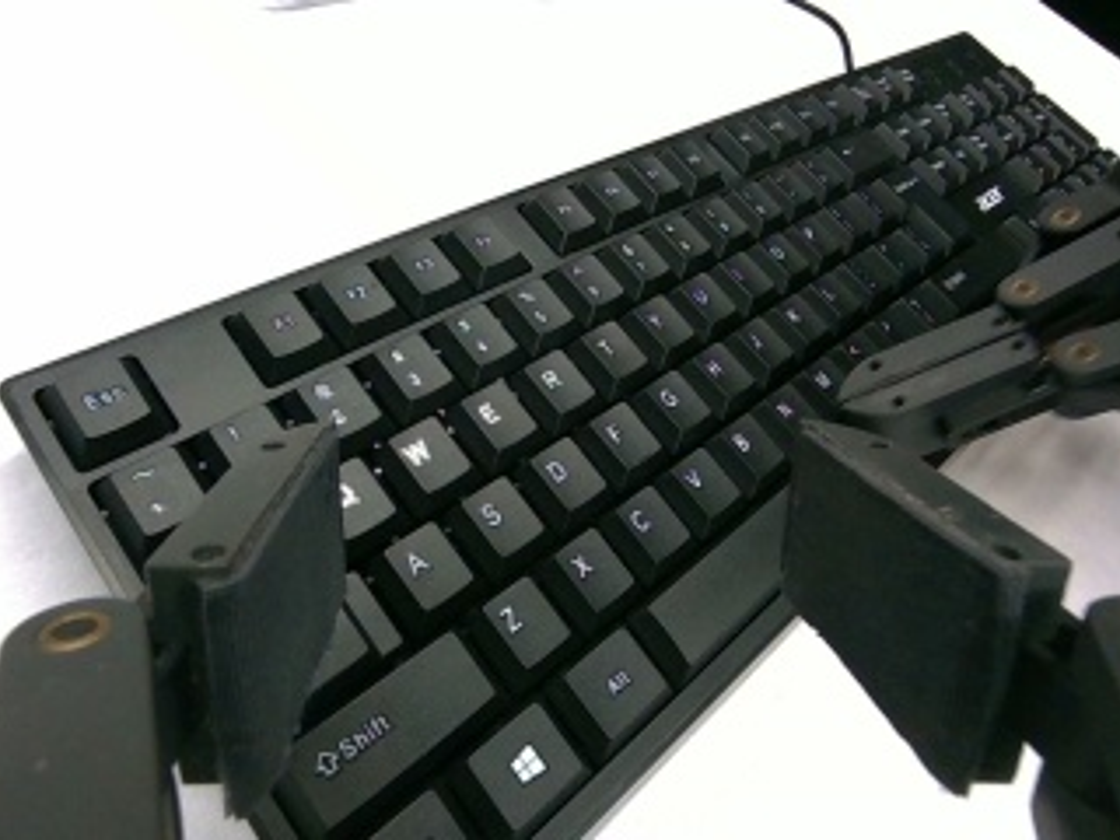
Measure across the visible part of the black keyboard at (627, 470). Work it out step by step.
True size ≈ 13.5 cm
Edge pixels: (524, 191), (712, 700)
Apparent size = √((712 − 524)² + (700 − 191)²) = 543 px
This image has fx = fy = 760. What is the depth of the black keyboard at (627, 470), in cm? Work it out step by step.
Distance = focal length × true size / apparent size = 760 × 13.5 / 543 = 18.9 cm
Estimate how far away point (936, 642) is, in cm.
7.4
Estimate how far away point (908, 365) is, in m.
0.18
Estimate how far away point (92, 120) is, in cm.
20.3
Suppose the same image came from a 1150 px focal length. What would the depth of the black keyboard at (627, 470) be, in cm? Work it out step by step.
Distance = focal length × true size / apparent size = 1150 × 13.5 / 543 = 28.6 cm
